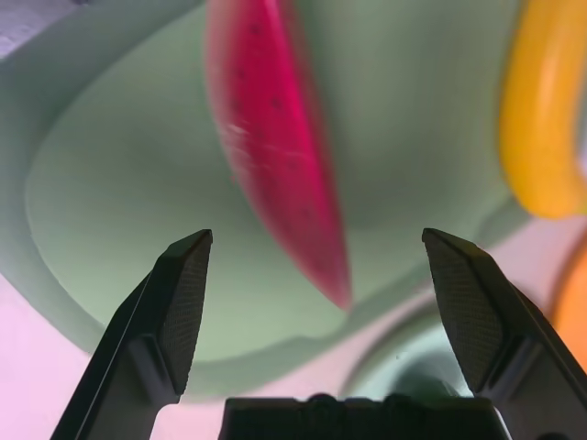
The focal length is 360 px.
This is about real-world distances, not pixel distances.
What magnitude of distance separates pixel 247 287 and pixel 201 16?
132mm

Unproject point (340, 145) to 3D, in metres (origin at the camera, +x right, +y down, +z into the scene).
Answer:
(0.026, -0.037, 0.182)

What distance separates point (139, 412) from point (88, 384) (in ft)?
0.055

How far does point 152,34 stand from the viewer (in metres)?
0.144

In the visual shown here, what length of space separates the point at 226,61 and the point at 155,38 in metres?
0.029

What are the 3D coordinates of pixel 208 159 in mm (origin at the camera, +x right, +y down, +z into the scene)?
(-37, -28, 168)

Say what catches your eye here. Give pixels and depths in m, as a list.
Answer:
- watermelon wedge (274, 137): 0.170 m
- banana (540, 109): 0.187 m

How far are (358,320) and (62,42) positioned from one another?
204 mm

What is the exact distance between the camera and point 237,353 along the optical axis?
0.213 meters

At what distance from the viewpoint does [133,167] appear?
0.162 metres

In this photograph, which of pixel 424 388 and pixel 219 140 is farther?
pixel 424 388

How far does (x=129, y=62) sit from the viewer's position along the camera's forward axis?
0.146 m

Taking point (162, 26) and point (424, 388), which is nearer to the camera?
point (162, 26)

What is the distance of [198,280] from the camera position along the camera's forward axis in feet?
0.359

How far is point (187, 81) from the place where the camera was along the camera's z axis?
0.503ft

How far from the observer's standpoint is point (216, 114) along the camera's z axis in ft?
0.529

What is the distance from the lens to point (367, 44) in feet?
0.550

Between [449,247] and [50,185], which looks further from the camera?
[50,185]
